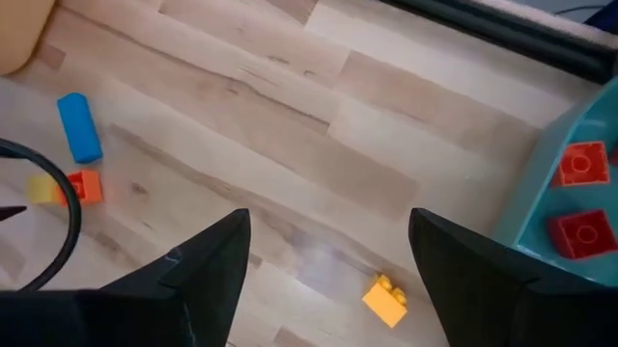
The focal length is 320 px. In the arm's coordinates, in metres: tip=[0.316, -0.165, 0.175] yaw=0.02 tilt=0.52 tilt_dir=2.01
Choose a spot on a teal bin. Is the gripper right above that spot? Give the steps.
Teal bin: at (570, 126)
Where the gripper would land: (365, 213)
Gap right in the picture ≈ 0.134 m
Gap up in the picture ≈ 0.057 m
Picture right, in the arm's axes = (cos(yaw), sin(yaw)) = (cos(0.02), sin(0.02)) = (1.000, 0.020)
Picture up, in the arm's axes = (-sin(yaw), cos(yaw)) = (-0.020, 1.000)
Move = gap right × picture right + gap up × picture up = 0.134 × (1.000, 0.020) + 0.057 × (-0.020, 1.000) = (0.133, 0.060) m
New position = tip + move = (0.316, -0.165) + (0.133, 0.060) = (0.449, -0.105) m
Distance to move = √(0.133² + 0.060²) = 0.146 m
Lined up (within 0.02 m)? 0.146 ≥ 0.02, so no
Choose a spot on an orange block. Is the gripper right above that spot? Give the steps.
Orange block: at (582, 169)
Where the gripper would land: (365, 213)
Gap right in the picture ≈ 0.168 m
Gap up in the picture ≈ 0.035 m
Picture right, in the arm's axes = (cos(yaw), sin(yaw)) = (cos(0.02), sin(0.02)) = (1.000, 0.020)
Picture up, in the arm's axes = (-sin(yaw), cos(yaw)) = (-0.020, 1.000)
Move = gap right × picture right + gap up × picture up = 0.168 × (1.000, 0.020) + 0.035 × (-0.020, 1.000) = (0.167, 0.038) m
New position = tip + move = (0.316, -0.165) + (0.167, 0.038) = (0.483, -0.127) m
Distance to move = √(0.167² + 0.038²) = 0.171 m
Lined up (within 0.02 m)? 0.171 ≥ 0.02, so no
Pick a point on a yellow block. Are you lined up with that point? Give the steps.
Yellow block: at (384, 299)
Where the gripper would land: (365, 213)
Gap right in the picture ≈ 0.016 m
Gap up in the picture ≈ -0.066 m
Picture right, in the arm's axes = (cos(yaw), sin(yaw)) = (cos(0.02), sin(0.02)) = (1.000, 0.020)
Picture up, in the arm's axes = (-sin(yaw), cos(yaw)) = (-0.020, 1.000)
Move = gap right × picture right + gap up × picture up = 0.016 × (1.000, 0.020) + (-0.066) × (-0.020, 1.000) = (0.017, -0.066) m
New position = tip + move = (0.316, -0.165) + (0.017, -0.066) = (0.333, -0.231) m
Distance to move = √(0.017² + (-0.066)²) = 0.068 m
Lined up (within 0.02 m)? 0.068 ≥ 0.02, so no
